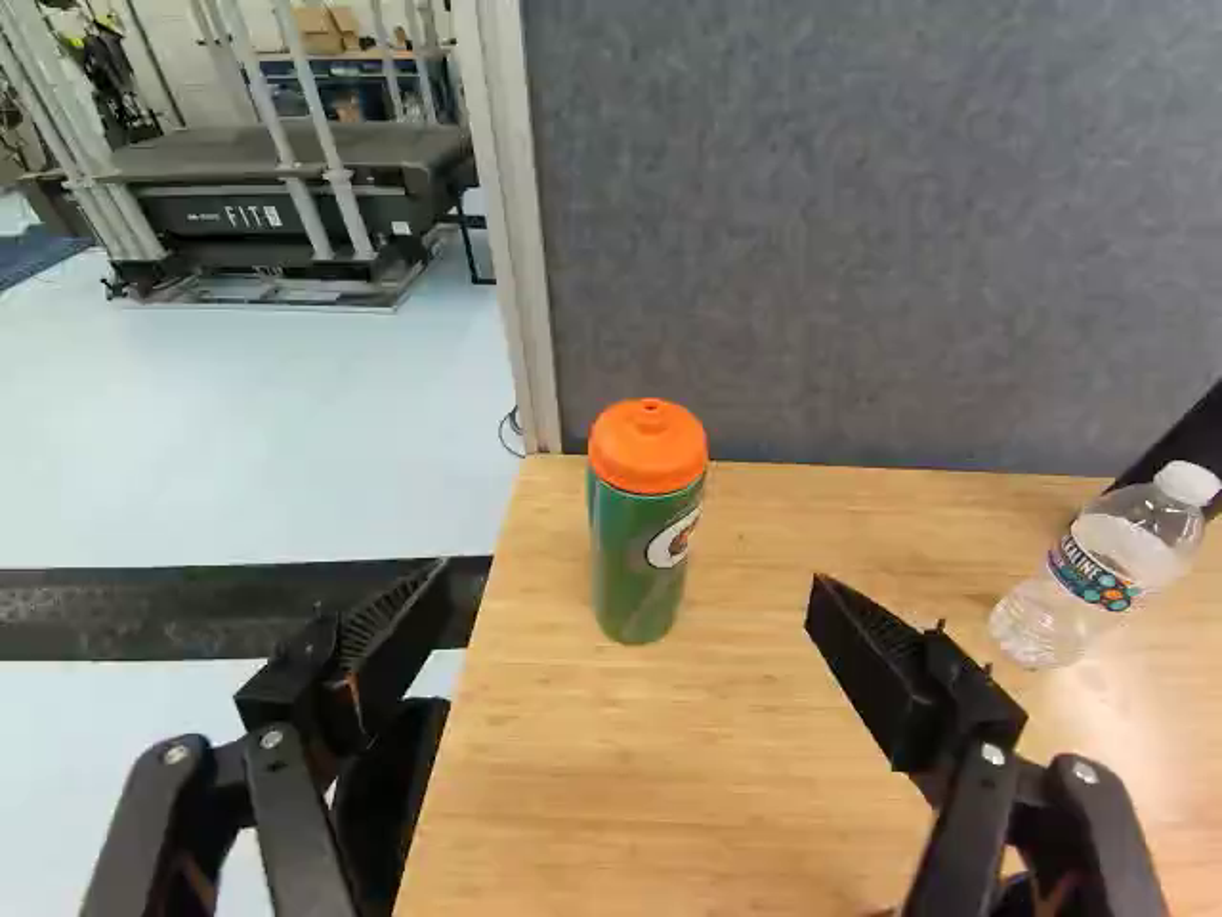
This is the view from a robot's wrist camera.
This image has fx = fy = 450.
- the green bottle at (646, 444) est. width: 6.6cm.
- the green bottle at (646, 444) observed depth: 25.1cm.
